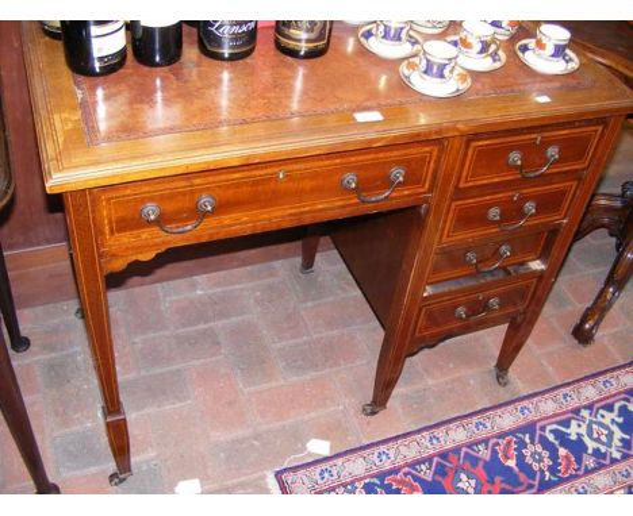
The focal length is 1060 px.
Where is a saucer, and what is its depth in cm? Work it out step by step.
Pixel: (434, 87)
Endpoints: (401, 74), (470, 87)
Span in pixels = √((470 − 401)² + (87 − 74)²) = 70 px
True span ≈ 11.2 cm
Depth = focal length × true span ÷ span in pixels = 1060 × 11.2 ÷ 70 = 169.6 cm
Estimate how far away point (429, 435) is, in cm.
216.6
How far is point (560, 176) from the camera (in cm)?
183.6
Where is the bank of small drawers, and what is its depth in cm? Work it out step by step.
Pixel: (502, 223)
Endpoints: (432, 339), (559, 126)
Span in pixels = √((559 − 432)² + (339 − 126)²) = 248 px
True span ≈ 43.9 cm
Depth = focal length × true span ÷ span in pixels = 1060 × 43.9 ÷ 248 = 187.6 cm
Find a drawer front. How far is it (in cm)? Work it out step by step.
Pixel: (265, 196)
Endpoints: (100, 223), (436, 166)
Span in pixels = √((436 − 100)² + (223 − 166)²) = 341 px
True span ≈ 52.5 cm
Depth = focal length × true span ÷ span in pixels = 1060 × 52.5 ÷ 341 = 163.2 cm
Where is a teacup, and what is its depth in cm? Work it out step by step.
Pixel: (437, 61)
Endpoints: (433, 81), (440, 39)
Span in pixels = √((440 − 433)² + (81 − 39)²) = 43 px
True span ≈ 6.7 cm
Depth = focal length × true span ÷ span in pixels = 1060 × 6.7 ÷ 43 = 165.2 cm
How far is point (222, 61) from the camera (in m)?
1.695
